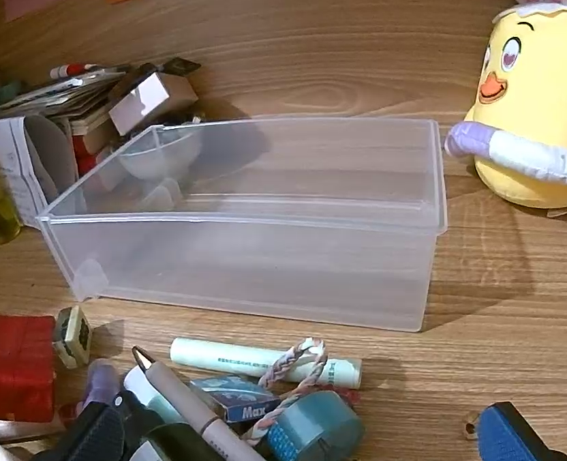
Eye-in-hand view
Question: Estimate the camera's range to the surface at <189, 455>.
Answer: 14.0 centimeters

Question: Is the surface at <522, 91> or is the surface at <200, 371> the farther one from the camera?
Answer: the surface at <522, 91>

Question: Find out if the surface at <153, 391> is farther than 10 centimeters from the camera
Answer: yep

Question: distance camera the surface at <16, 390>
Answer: 17.0 centimeters

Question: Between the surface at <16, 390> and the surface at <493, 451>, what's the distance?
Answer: 20.9 centimeters

